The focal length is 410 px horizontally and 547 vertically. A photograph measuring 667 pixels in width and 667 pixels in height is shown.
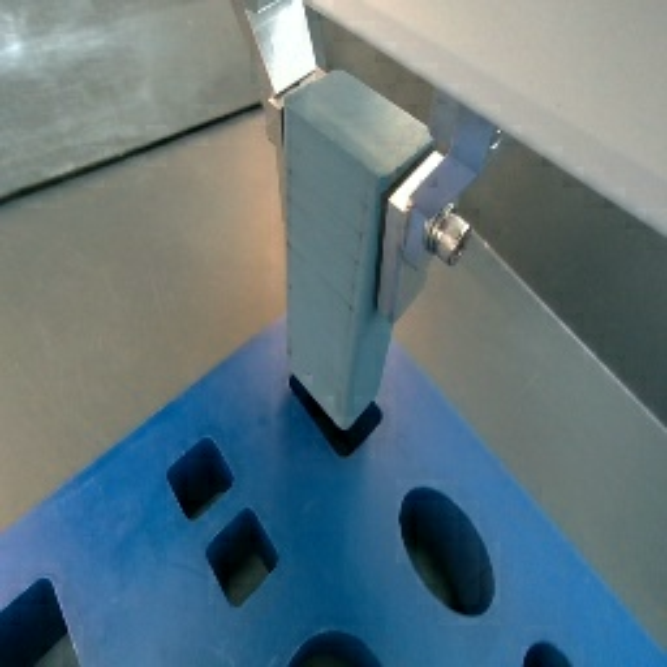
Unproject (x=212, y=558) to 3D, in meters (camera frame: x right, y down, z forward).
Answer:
(-0.048, 0.071, 0.169)

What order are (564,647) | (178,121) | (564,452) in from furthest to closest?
(178,121), (564,452), (564,647)

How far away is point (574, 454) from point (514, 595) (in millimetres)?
122

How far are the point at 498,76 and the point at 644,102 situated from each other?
0.073ft

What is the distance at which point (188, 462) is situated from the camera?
186mm

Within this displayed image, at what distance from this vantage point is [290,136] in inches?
4.67

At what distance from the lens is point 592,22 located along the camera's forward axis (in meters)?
0.063

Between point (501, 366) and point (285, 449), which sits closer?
point (285, 449)

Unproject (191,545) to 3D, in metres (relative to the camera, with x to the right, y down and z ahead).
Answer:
(-0.054, 0.064, 0.163)

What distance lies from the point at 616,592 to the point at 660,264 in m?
0.151

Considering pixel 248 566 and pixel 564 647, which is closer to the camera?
pixel 564 647

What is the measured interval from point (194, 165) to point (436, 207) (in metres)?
0.306

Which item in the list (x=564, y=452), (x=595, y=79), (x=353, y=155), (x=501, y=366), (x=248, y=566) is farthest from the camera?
(x=501, y=366)

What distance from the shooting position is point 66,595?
150 mm

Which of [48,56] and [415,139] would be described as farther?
[48,56]

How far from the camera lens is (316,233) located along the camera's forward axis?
5.09 inches

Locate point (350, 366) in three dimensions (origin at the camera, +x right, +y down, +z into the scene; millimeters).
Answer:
(9, 9, 150)

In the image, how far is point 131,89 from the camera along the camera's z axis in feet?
1.152

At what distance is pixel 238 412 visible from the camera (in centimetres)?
19.3

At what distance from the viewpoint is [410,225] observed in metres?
0.104

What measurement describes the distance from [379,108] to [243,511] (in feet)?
0.423

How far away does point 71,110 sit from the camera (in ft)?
1.088

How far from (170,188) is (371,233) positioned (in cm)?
27.8
